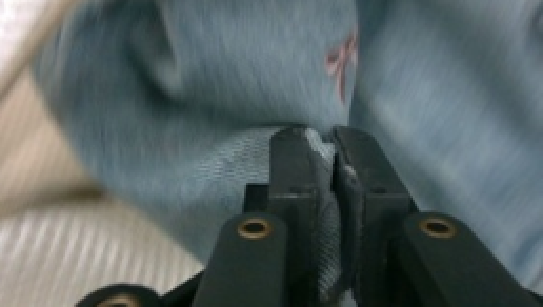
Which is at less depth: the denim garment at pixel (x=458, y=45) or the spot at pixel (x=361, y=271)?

the spot at pixel (x=361, y=271)

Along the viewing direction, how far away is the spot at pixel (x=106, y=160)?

~9.8 cm

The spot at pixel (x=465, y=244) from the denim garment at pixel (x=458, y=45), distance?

~7.3 cm

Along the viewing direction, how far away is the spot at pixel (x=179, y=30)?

~8.9 cm

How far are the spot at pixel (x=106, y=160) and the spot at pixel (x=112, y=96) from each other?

~1.5 cm

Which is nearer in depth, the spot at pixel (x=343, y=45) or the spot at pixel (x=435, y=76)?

the spot at pixel (x=343, y=45)

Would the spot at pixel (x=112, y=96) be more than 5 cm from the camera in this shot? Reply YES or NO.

YES

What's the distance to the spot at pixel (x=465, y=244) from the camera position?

~6.5 cm

